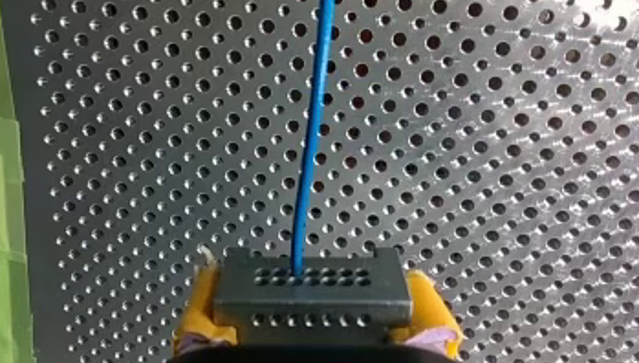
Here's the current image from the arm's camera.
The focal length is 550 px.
Which of these two is further from the camera: the perforated tabletop near (x=509, y=156), the spot at (x=103, y=351)? Use a full sentence.
=> Checking the perforated tabletop near (x=509, y=156) against the spot at (x=103, y=351), the farther from the camera turns out to be the spot at (x=103, y=351).
Where along the depth axis is the spot at (x=28, y=178), counting from the camera? Answer in centimetres. Use a full sentence.
=> The spot at (x=28, y=178) lies at roughly 39.7 cm from the camera.
Checking: how far is the spot at (x=114, y=239) from my camera right now? Answer in centimetres. Use a full sentence.
=> Relative to the camera, the spot at (x=114, y=239) sits at a depth of 40.8 cm.
Please give distance of the spot at (x=28, y=178) from the perforated tabletop near (x=509, y=156). Answer in centimetres. Use a full sentence.
=> A straight line from the spot at (x=28, y=178) to the perforated tabletop near (x=509, y=156) would be 33.5 cm long.
distance from camera to the spot at (x=530, y=338)? Answer in centimetres. Answer in a sentence.
=> The camera's distance to the spot at (x=530, y=338) comes out to 40.1 cm.
Please report the distance between the lens and the spot at (x=246, y=204). Answer in centimetres. Use a full sentence.
=> As far as I can tell, the spot at (x=246, y=204) is 38.6 cm from the camera.
From this vantage point, how far off is the spot at (x=66, y=200)? Answer in centimetres. Use a full sentence.
=> The spot at (x=66, y=200) appears at a camera distance of 40.0 cm.
